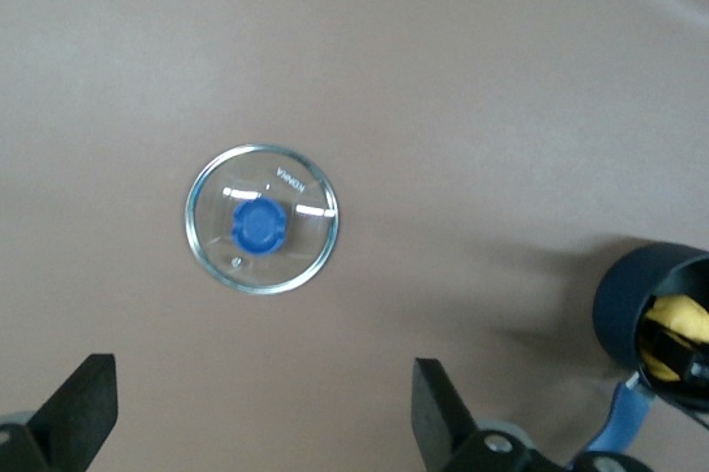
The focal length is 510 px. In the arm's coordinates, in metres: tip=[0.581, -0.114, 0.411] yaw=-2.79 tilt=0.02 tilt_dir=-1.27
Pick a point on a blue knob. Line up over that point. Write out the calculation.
Blue knob: pixel (259, 229)
Spot straight below the gripper: (288, 225)
Offset right in the image ≈ -0.029 m
Offset up in the image ≈ 0.003 m
Image right, in the arm's axes = (cos(yaw), sin(yaw)) = (cos(-2.79), sin(-2.79)) = (-0.939, -0.344)
Image up, in the arm's axes = (-sin(yaw), cos(yaw)) = (0.344, -0.939)
Move = offset right × image right + offset up × image up = -0.029 × (-0.939, -0.344) + 0.003 × (0.344, -0.939) = (0.028, 0.007) m
New position = tip + move = (0.581, -0.114) + (0.028, 0.007) = (0.609, -0.107) m
Distance to move = √(0.028² + 0.007²) = 0.029 m
Lined up already (within 0.02 m)? 0.029 ≥ 0.02, so no
